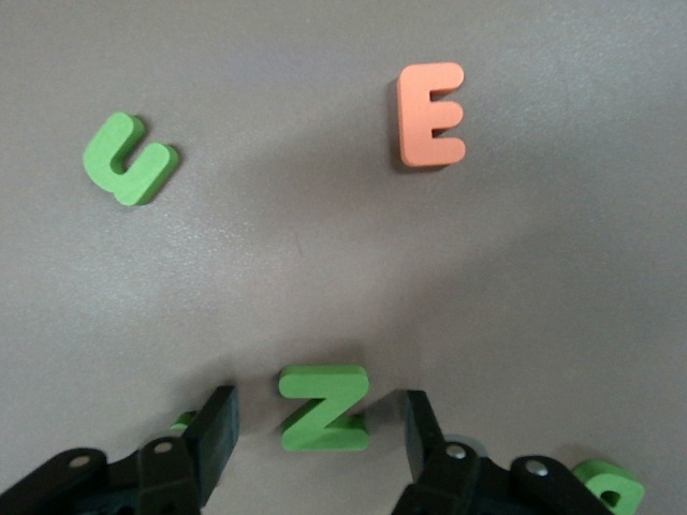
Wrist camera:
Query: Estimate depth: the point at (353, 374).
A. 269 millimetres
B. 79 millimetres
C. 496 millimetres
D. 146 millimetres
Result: D. 146 millimetres
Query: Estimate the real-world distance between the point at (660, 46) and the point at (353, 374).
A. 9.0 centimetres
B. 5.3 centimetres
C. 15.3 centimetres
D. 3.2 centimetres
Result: C. 15.3 centimetres
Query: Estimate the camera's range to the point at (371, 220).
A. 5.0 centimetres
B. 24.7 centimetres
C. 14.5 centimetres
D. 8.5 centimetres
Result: C. 14.5 centimetres
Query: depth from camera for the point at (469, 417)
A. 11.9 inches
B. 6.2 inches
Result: B. 6.2 inches
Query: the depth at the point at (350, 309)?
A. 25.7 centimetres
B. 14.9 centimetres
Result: B. 14.9 centimetres
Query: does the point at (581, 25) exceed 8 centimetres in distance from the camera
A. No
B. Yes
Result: B. Yes
